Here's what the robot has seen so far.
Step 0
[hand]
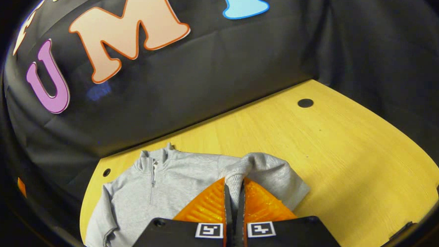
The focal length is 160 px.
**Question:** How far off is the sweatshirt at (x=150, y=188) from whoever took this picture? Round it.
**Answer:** 41 cm.

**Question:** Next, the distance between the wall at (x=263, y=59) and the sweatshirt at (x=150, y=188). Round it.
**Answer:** 60 cm.

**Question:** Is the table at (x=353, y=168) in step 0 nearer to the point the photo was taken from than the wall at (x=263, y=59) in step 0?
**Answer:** Yep.

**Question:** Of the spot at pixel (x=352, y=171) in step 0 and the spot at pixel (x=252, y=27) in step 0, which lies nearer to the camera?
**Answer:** The spot at pixel (x=352, y=171) in step 0.

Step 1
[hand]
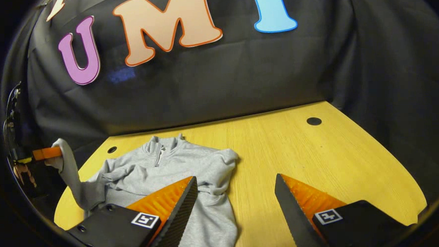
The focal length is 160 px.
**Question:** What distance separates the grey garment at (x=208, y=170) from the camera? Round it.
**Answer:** 37 cm.

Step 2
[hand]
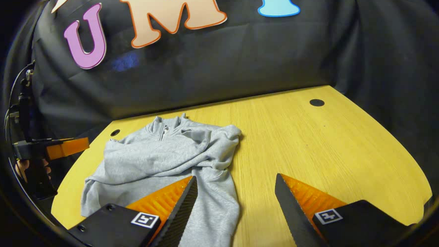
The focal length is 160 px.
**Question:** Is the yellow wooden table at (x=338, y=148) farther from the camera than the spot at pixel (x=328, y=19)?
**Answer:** Nope.

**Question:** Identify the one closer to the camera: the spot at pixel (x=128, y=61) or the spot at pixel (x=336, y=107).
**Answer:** The spot at pixel (x=336, y=107).

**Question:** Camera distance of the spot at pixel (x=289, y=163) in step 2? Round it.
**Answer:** 31 cm.

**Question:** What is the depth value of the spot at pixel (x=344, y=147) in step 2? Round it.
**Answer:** 29 cm.

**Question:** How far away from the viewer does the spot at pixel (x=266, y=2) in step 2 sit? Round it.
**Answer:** 41 cm.

